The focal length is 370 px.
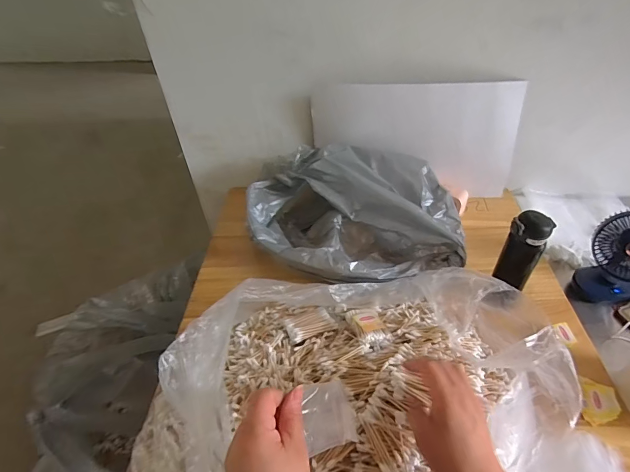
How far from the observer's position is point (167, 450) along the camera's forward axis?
51.3 centimetres

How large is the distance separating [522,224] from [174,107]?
2.590 ft

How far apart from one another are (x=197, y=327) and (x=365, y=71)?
68.1cm

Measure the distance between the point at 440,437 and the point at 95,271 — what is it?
157.3 cm

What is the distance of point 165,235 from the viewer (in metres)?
1.74

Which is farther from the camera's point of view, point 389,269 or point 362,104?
point 362,104

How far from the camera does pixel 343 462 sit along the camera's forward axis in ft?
1.47

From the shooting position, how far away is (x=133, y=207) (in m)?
1.77

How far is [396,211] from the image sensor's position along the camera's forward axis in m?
0.76

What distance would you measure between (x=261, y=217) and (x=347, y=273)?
25.2 centimetres

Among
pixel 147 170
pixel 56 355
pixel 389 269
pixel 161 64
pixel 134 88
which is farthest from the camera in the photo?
pixel 134 88

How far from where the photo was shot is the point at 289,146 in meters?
0.95

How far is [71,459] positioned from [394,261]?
728mm

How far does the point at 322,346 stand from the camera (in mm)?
582

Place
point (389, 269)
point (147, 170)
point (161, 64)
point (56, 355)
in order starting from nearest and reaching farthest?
1. point (389, 269)
2. point (161, 64)
3. point (56, 355)
4. point (147, 170)

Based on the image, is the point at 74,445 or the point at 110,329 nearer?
the point at 74,445

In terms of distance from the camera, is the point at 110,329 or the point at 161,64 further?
the point at 110,329

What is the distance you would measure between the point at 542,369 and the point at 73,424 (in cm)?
79.3

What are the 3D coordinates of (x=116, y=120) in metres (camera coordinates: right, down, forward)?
(-1.096, -0.649, 2.228)

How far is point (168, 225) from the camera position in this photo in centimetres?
176.1

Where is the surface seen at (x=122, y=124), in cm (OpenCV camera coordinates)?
(-105.2, -62.2, 219.6)

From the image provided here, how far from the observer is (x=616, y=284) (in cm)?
77.1

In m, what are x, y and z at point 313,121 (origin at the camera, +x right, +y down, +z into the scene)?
(0.001, -0.272, 0.889)
